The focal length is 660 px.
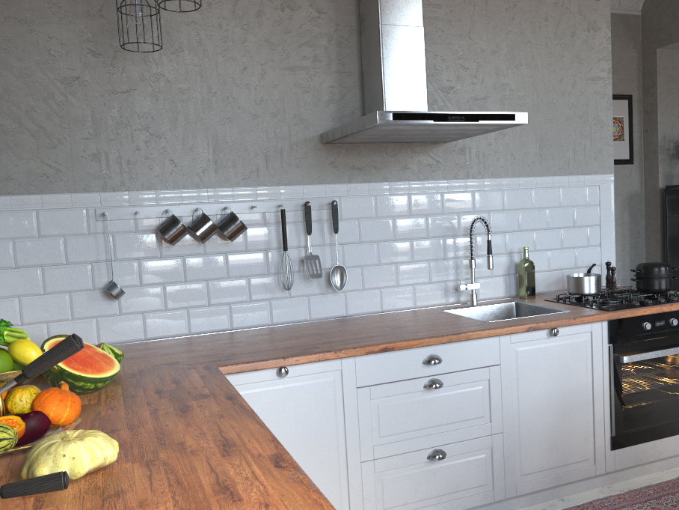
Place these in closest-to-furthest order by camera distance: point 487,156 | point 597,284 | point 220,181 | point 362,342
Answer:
point 362,342
point 220,181
point 597,284
point 487,156

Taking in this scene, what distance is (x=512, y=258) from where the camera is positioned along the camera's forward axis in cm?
363

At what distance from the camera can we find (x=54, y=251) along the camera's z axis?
2.87 meters

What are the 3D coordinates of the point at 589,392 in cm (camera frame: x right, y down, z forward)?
(116, 63, 299)

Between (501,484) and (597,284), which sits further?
(597,284)

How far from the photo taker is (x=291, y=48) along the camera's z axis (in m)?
3.21

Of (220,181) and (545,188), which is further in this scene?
(545,188)

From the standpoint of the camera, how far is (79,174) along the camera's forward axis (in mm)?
2928

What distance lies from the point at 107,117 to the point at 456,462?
6.92ft

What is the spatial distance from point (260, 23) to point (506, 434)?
2.19 meters

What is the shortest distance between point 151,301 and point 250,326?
0.46m

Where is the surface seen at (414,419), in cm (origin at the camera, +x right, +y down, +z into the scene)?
(31, 67, 269)

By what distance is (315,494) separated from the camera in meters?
1.24

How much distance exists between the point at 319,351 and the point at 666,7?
5.44 m

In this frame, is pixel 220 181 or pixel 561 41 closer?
pixel 220 181

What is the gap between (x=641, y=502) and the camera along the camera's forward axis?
9.51ft

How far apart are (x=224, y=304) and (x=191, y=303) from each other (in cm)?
15

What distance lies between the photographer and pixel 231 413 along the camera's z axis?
1792 mm

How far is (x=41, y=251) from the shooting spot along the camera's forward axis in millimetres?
2850

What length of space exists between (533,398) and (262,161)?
1663 mm

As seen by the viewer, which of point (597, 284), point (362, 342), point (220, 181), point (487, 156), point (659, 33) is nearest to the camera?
point (362, 342)

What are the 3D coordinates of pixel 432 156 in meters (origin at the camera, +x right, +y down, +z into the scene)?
(0.49, -0.52, 3.49)

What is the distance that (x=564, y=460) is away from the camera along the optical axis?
9.69 feet
